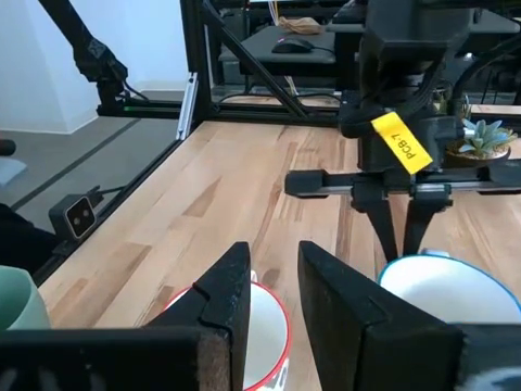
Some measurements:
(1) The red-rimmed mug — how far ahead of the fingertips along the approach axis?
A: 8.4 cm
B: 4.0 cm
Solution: A
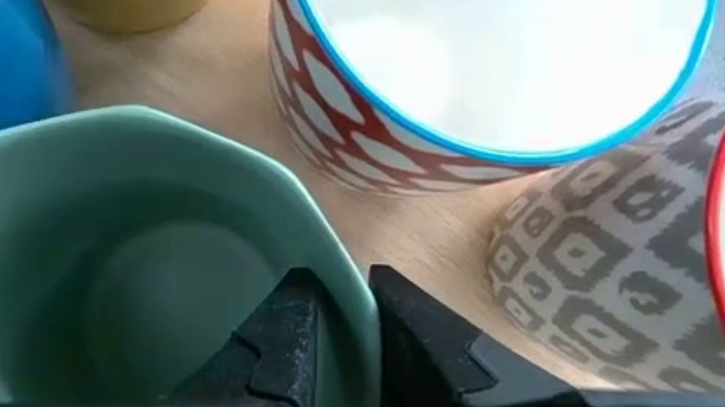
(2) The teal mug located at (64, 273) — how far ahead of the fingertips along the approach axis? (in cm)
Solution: 1.8 cm.
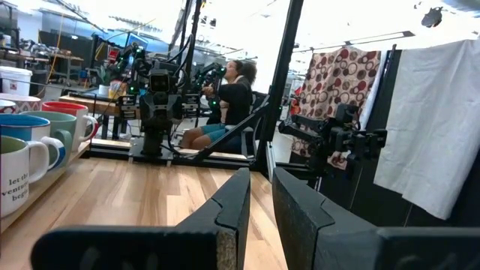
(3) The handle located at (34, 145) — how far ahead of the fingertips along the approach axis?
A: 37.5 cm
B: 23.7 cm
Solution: B
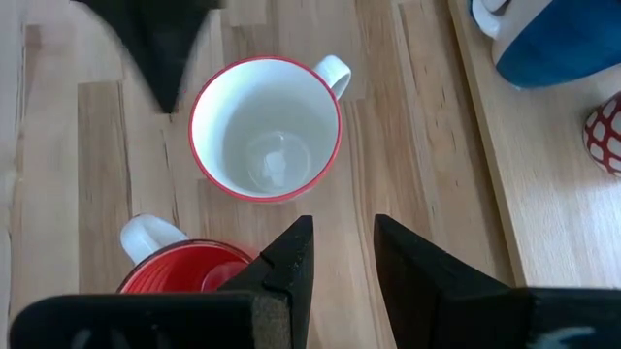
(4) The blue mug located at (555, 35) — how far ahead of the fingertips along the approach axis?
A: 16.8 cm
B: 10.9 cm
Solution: B
